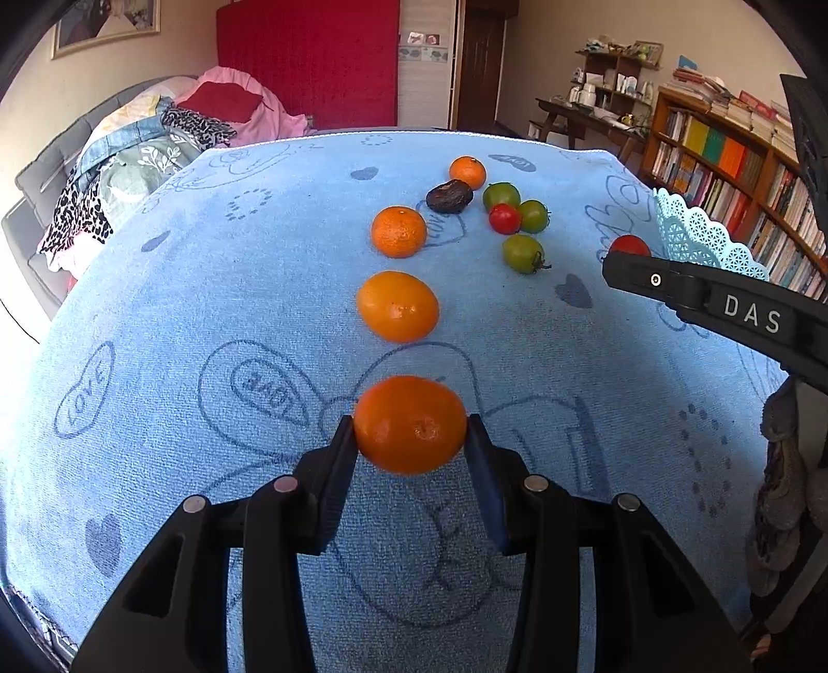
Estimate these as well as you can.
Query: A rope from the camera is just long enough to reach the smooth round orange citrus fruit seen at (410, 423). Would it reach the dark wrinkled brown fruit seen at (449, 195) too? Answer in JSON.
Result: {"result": "no"}
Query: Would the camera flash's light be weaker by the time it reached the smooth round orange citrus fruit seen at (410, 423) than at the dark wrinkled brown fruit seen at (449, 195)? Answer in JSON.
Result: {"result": "no"}
